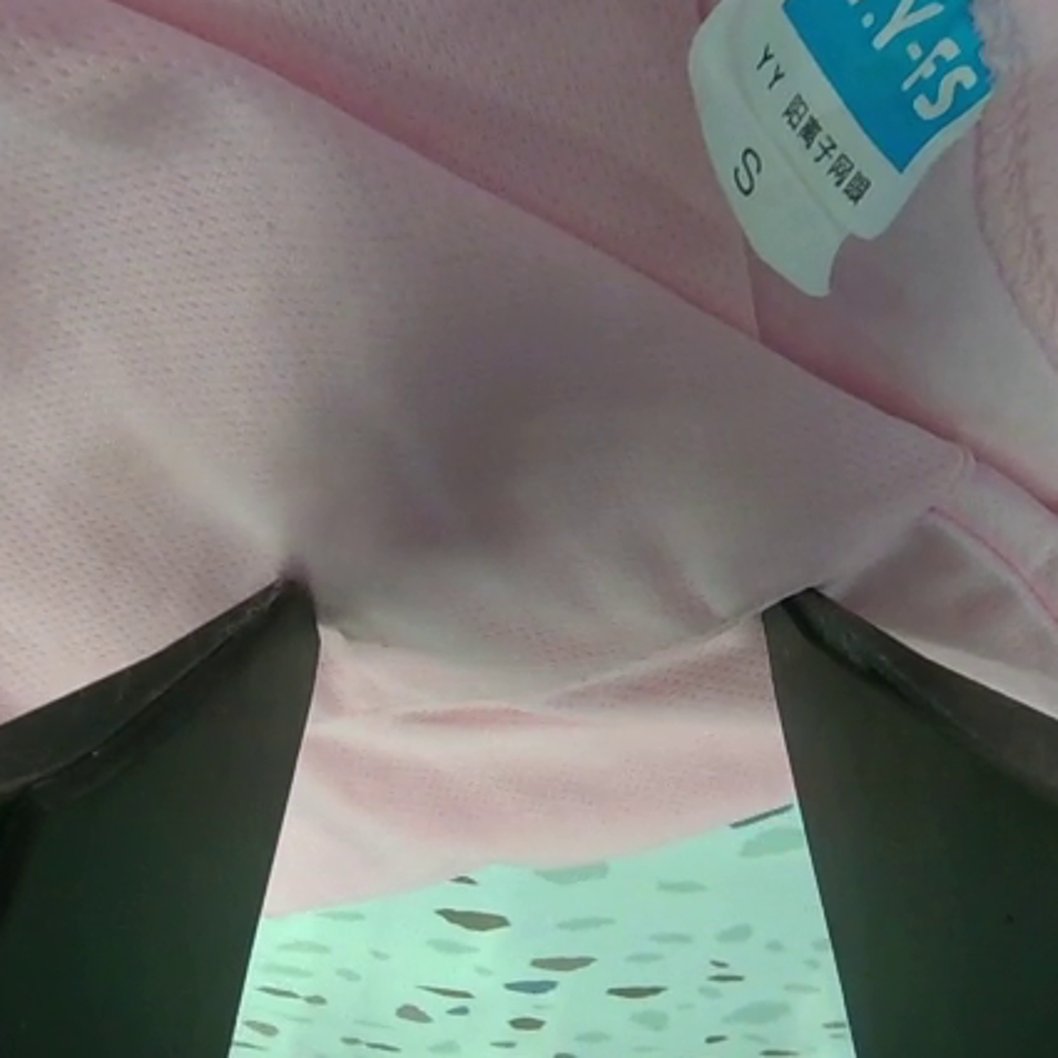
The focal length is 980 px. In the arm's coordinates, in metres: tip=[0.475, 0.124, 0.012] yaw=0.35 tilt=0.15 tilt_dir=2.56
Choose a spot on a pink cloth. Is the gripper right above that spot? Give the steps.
Pink cloth: at (217, 230)
Spot straight below the gripper: (535, 593)
Error right in the image ≈ -0.036 m
Error up in the image ≈ 0.059 m
Image right, in the arm's axes = (cos(yaw), sin(yaw)) = (cos(0.35), sin(0.35)) = (0.939, 0.343)
Image up, in the arm's axes = (-sin(yaw), cos(yaw)) = (-0.343, 0.939)
Move = error right · image right + error up · image up = -0.036 · (0.939, 0.343) + 0.059 · (-0.343, 0.939) = (-0.054, 0.043) m
Goal = tip + move = (0.475, 0.124) + (-0.054, 0.043) = (0.421, 0.167) m
Distance to move = √((-0.054)² + 0.043²) = 0.069 m
Lined up (within 0.02 m)? 0.069 ≥ 0.02, so no
